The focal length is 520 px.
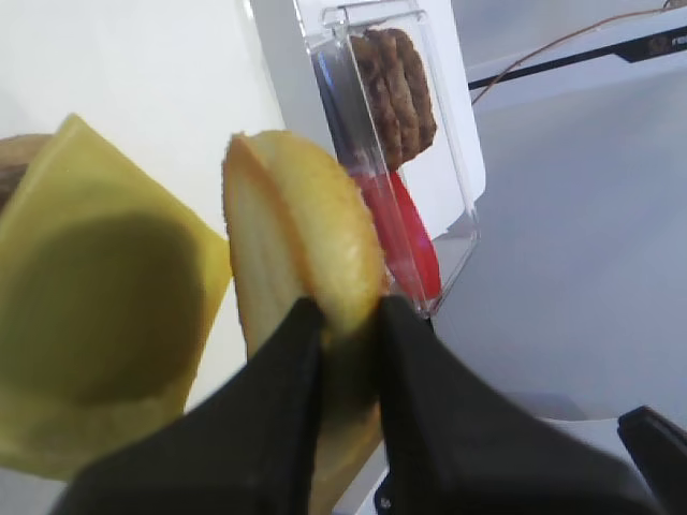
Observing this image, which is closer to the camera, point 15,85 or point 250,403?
point 250,403

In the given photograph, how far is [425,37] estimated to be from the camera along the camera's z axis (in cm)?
38.3

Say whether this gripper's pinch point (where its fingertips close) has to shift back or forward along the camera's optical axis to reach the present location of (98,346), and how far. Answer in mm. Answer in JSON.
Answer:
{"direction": "forward", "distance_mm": 28}

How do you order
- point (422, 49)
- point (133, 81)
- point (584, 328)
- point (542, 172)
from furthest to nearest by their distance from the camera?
point (584, 328) > point (542, 172) > point (422, 49) > point (133, 81)

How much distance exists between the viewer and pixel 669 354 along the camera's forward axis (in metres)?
1.32

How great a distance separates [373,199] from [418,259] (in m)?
0.05

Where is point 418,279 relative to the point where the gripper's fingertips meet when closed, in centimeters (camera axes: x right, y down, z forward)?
(4.4, 0.0, 20.0)

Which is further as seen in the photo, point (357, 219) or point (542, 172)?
point (542, 172)

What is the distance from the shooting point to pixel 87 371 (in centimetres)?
14.5

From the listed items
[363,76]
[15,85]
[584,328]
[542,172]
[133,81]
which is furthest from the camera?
[584,328]

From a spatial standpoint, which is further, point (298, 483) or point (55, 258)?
point (55, 258)

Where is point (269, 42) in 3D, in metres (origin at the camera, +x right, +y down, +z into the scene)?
(-0.041, -0.104, 0.288)

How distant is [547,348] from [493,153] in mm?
594

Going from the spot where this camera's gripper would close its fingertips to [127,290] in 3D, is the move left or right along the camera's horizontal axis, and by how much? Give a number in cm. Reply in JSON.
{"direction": "left", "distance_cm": 6.6}

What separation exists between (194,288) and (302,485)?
0.365 feet

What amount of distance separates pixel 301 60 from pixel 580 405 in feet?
5.05

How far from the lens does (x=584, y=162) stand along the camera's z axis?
1185mm

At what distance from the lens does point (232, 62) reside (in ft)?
0.88

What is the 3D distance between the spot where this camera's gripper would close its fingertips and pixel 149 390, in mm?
77

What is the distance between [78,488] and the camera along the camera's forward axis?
0.05 meters

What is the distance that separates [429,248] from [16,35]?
229mm

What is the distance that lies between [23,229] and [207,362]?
0.399ft

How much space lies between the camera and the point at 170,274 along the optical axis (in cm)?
17.1

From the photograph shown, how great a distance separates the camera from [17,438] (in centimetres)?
12.8

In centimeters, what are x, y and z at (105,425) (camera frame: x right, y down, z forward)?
(-6.7, 5.4, 14.9)

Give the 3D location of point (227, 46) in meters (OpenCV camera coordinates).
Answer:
(-0.059, -0.094, 0.267)

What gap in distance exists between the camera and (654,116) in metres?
1.07
